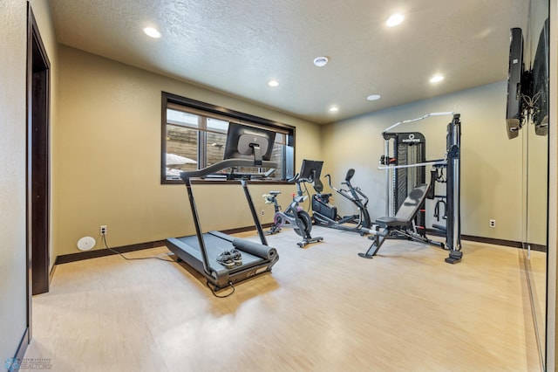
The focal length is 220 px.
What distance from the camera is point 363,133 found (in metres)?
5.37

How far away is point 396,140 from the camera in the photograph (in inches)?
165

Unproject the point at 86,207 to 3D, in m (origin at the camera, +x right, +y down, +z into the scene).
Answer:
(-2.51, 0.28, 2.86)

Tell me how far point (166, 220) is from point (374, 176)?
4.41 meters

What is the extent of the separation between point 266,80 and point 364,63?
1531mm

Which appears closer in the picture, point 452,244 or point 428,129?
point 452,244

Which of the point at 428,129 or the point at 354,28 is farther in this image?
the point at 428,129

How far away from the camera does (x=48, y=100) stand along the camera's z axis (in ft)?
6.81

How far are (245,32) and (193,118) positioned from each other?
2.01 metres

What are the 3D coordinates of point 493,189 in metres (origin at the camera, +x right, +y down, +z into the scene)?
(3.62, 0.07, 3.69)

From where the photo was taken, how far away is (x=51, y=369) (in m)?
1.16

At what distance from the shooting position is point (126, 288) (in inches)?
82.4

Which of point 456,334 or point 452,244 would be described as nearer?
point 456,334

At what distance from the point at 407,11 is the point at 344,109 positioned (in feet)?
9.59

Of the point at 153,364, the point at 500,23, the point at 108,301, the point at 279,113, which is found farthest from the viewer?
the point at 279,113

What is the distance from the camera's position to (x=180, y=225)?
3688 millimetres

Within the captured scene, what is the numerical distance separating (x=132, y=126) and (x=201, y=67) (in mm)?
1326

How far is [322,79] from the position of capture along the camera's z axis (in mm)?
3564

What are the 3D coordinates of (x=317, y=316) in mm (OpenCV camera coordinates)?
(294, 989, 1662)

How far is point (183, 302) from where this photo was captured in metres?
1.86

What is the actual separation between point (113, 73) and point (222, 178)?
2.26 meters

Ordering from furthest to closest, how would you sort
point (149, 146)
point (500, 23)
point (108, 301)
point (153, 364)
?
point (149, 146)
point (500, 23)
point (108, 301)
point (153, 364)

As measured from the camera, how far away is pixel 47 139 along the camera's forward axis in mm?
2041
